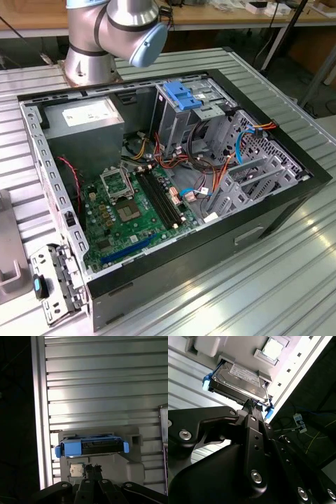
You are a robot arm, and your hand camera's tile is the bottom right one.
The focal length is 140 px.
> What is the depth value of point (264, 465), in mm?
approximately 74 millimetres
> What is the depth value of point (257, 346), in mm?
approximately 303 millimetres
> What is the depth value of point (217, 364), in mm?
approximately 288 millimetres
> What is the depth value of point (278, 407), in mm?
approximately 399 millimetres
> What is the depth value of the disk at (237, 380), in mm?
approximately 231 millimetres
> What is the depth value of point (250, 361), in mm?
approximately 321 millimetres
